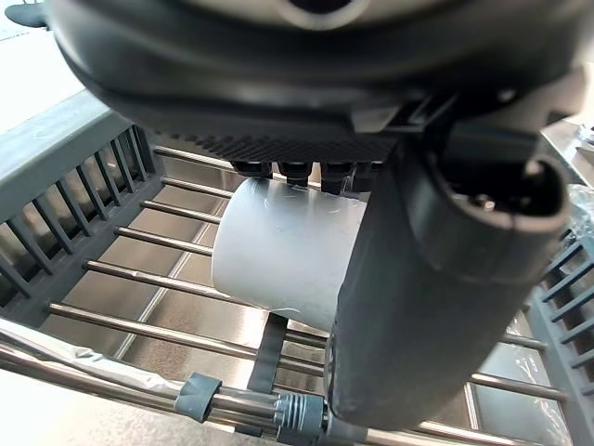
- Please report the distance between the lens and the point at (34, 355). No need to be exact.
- roughly 0.12 m
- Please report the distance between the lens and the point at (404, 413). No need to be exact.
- roughly 0.07 m
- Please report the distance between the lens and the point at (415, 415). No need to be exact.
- roughly 0.07 m
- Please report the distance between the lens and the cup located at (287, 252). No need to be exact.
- roughly 0.12 m
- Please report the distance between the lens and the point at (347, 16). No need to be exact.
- roughly 0.04 m
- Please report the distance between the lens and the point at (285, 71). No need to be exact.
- roughly 0.04 m
